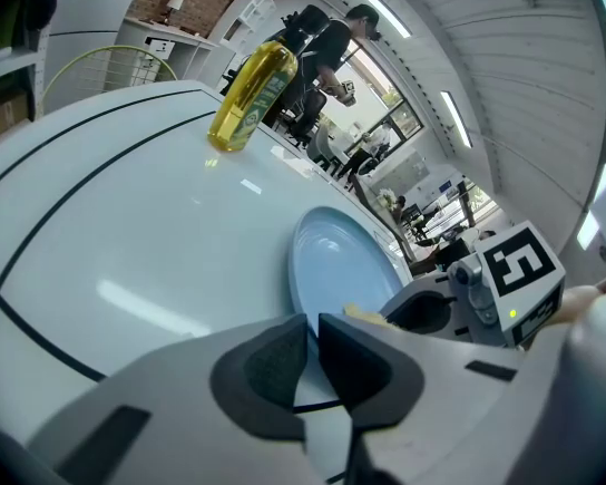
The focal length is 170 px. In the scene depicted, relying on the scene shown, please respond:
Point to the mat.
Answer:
(88,274)

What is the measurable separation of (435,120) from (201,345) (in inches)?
209.17

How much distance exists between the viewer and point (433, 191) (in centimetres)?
412.4

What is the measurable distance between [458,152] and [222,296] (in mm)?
5744

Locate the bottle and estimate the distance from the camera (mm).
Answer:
(248, 95), 150 mm

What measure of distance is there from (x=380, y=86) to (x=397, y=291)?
4.652 metres

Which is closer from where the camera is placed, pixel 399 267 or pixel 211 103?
pixel 211 103

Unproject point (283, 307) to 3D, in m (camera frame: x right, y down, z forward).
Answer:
(-0.018, 0.058, 0.147)

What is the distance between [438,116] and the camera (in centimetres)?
275.5

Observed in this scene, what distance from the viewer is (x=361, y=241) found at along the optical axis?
11.73 inches

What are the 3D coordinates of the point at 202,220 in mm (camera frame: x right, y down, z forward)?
(-90, -19, 137)

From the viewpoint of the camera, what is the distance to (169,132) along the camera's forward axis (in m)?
0.152

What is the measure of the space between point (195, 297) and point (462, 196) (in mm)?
6591

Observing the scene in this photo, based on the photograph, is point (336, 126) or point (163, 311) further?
point (336, 126)

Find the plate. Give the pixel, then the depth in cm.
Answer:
[336, 262], 23.6 cm

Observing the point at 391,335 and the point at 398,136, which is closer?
the point at 391,335

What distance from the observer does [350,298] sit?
0.702 feet

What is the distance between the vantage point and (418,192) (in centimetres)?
418.7

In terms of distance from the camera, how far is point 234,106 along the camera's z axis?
0.527 ft

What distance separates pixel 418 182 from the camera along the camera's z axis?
390.2 cm
